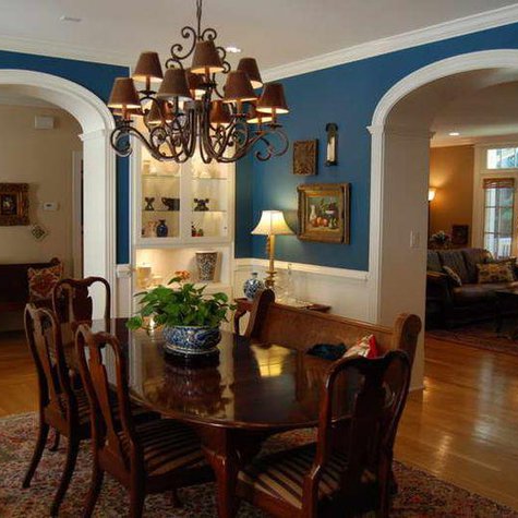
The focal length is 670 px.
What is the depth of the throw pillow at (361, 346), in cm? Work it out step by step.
Endpoints: (343, 355), (379, 354)
Actual size ≈ 16.3 cm
Apparent size = √((379 - 343)² + (355 - 354)²) = 36 px
Distance from the camera = focal length · actual size / apparent size = 670 · 16.3 / 36 = 303.4 cm
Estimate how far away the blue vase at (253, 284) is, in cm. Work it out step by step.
Endpoints: (259, 278), (243, 296)
Actual size ≈ 20.7 cm
Apparent size = √((259 - 243)² + (296 - 278)²) = 24 px
Distance from the camera = focal length · actual size / apparent size = 670 · 20.7 / 24 = 577.9 cm
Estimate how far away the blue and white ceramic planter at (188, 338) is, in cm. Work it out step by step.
Endpoints: (163, 338), (220, 339)
Actual size ≈ 26.6 cm
Apparent size = √((220 - 163)² + (339 - 338)²) = 57 px
Distance from the camera = focal length · actual size / apparent size = 670 · 26.6 / 57 = 312.7 cm
